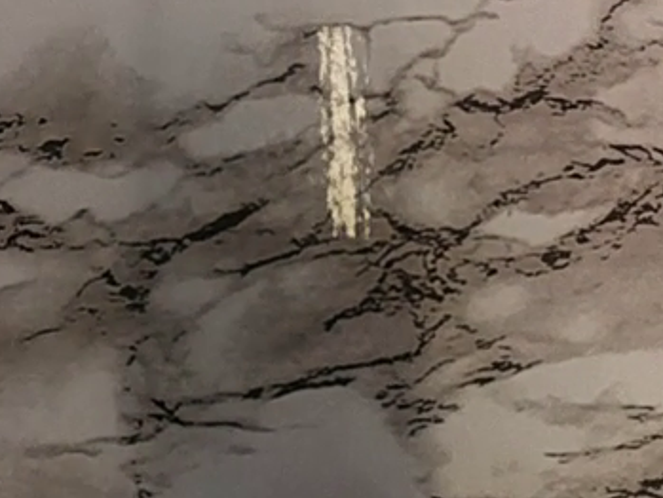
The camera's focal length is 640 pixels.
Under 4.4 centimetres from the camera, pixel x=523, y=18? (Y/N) N.
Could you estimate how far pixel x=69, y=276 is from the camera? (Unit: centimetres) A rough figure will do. About 10 centimetres.
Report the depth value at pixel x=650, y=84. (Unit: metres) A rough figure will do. About 0.10 metres.
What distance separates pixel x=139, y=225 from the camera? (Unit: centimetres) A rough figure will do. About 10 centimetres.
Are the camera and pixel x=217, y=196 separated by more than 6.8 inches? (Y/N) N.
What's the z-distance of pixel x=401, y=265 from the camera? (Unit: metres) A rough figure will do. About 0.10 metres.
